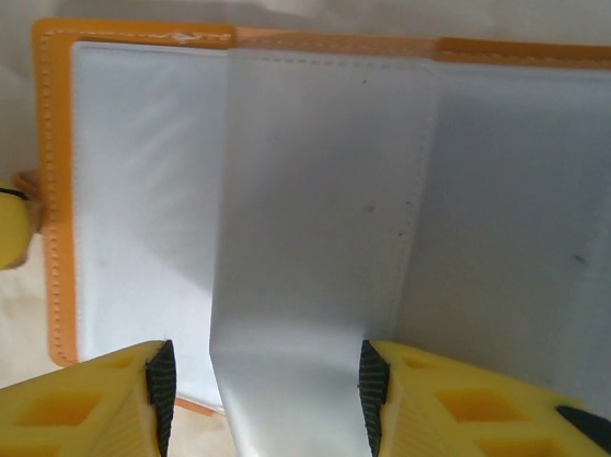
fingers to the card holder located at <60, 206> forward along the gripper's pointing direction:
4.3 cm
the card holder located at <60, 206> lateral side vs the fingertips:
left
